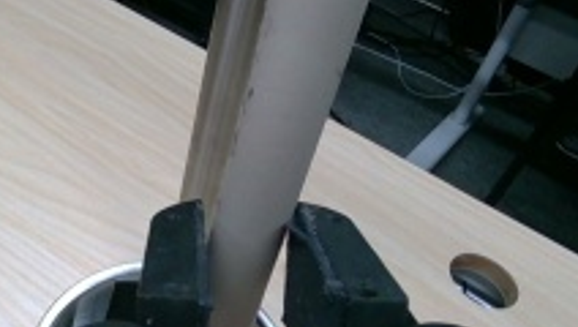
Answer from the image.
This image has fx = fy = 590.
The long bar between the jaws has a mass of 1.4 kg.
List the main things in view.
A long pale bar, two dark gripper jaws, a light wooden tabletop with a hole in it, part of a shiny curved rim, and cables and a metal leg in the background.
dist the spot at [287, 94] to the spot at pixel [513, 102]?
2.03 m
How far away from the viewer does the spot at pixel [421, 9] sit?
2.27 m
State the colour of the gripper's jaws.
Black
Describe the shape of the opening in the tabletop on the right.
It is a round hole that looks oval from this angle.
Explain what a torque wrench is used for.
A torque wrench is used to tighten a nut or bolt to a specific torque.
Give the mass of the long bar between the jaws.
1.4 kg
